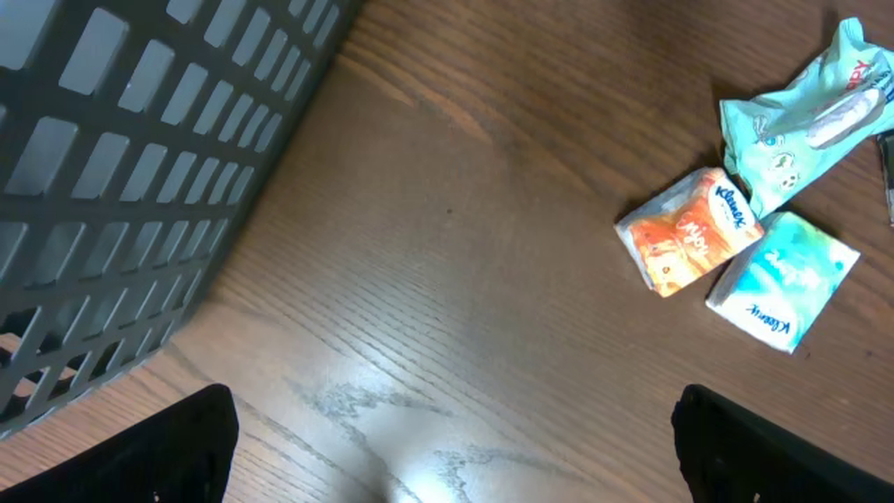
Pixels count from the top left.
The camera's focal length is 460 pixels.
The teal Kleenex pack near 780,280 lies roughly 268 millimeters from the fingertips.
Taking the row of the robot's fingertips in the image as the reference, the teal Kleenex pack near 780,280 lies above it.
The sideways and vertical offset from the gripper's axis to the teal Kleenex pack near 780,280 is 200 millimeters right and 62 millimeters down.
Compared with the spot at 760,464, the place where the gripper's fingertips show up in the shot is higher.
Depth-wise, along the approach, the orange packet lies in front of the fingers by 180 millimeters.
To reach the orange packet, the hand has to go right.
